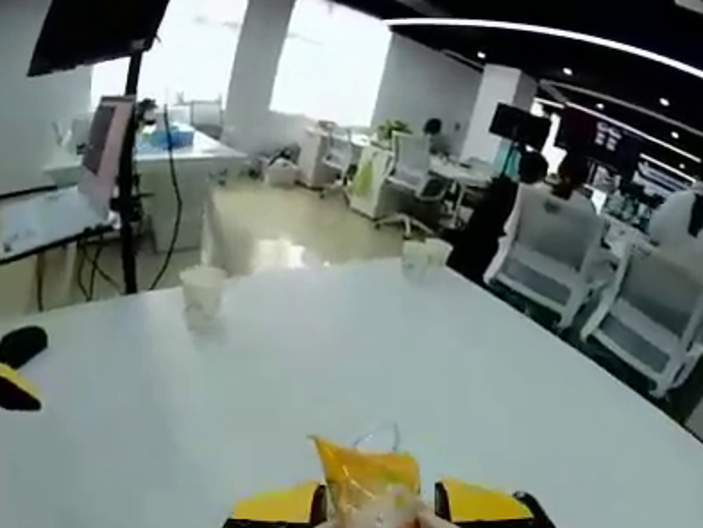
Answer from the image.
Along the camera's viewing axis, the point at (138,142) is 2.09 m out.
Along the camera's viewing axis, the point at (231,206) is 3.59 m out.
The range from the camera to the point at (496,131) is 3.46 m.
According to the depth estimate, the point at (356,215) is 4.04 m from the camera.
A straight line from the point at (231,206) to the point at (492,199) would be 2.48 m long.
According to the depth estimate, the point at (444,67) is 5.56 m from the camera.
